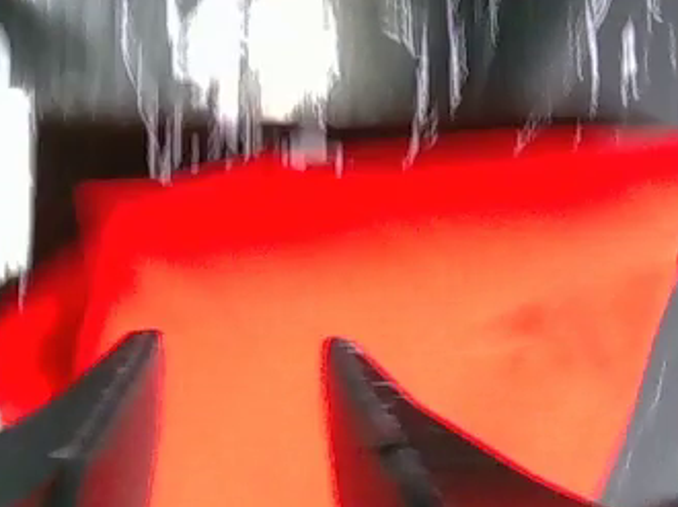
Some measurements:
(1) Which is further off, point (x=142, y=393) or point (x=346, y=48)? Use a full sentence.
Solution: When point (x=142, y=393) and point (x=346, y=48) are compared by camera distance, the farther is point (x=346, y=48).
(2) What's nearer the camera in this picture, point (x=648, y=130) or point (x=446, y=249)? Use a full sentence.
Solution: Checking point (x=648, y=130) against point (x=446, y=249), the one with less depth is point (x=446, y=249).
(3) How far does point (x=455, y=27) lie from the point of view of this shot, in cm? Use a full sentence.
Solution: From the lens, point (x=455, y=27) is about 25.1cm away.
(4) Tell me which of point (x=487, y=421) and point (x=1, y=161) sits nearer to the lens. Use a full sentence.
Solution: In the depth comparison of point (x=487, y=421) and point (x=1, y=161), the closer one is point (x=1, y=161).
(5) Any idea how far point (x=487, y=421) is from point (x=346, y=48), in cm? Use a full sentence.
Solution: Point (x=487, y=421) and point (x=346, y=48) are 14.7cm apart.
